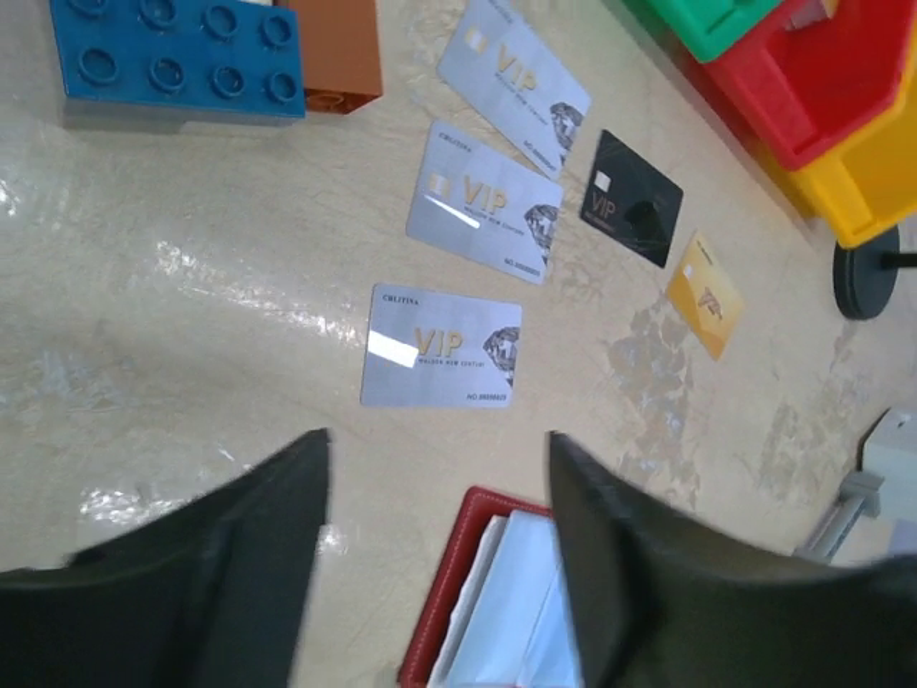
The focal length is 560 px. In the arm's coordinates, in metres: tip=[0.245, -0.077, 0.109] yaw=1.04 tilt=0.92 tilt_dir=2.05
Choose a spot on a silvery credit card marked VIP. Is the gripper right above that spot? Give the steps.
Silvery credit card marked VIP: at (482, 207)
Going straight down, the gripper lands at: (306, 387)
Error right in the picture ~ 0.086 m
Error up in the picture ~ 0.079 m
Picture right, in the arm's axes = (cos(yaw), sin(yaw)) = (cos(1.04), sin(1.04)) = (0.506, 0.862)
Picture up, in the arm's axes = (-sin(yaw), cos(yaw)) = (-0.862, 0.506)
Move = error right * picture right + error up * picture up = 0.086 * (0.506, 0.862) + 0.079 * (-0.862, 0.506) = (-0.025, 0.114) m
New position = tip + move = (0.245, -0.077) + (-0.025, 0.114) = (0.220, 0.037) m
Length of the move = sqrt((-0.025)**2 + 0.114**2) = 0.117 m
Lined up (within 0.02 m)? 0.117 >= 0.02, so no
